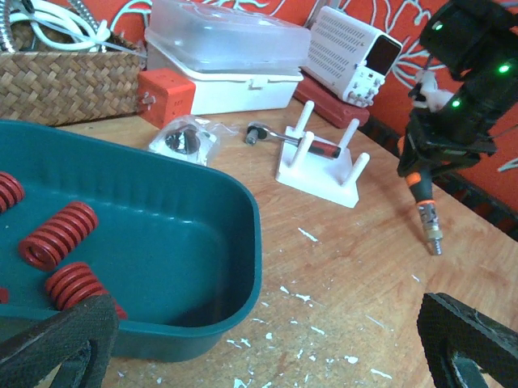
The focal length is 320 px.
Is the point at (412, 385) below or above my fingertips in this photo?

below

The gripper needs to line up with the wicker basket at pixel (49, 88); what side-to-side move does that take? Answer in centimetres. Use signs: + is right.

-23.0

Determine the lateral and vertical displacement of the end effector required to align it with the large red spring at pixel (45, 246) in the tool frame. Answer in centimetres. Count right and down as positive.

(-15.6, 5.5)

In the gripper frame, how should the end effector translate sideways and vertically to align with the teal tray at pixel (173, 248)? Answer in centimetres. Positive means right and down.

(-8.6, 9.5)

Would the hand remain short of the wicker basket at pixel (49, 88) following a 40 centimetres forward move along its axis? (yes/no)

no

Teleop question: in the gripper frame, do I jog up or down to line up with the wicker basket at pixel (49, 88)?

up

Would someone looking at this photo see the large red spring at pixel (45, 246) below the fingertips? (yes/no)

no

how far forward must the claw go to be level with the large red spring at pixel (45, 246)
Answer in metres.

0.110

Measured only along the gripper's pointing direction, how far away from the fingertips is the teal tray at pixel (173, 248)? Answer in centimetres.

16.8

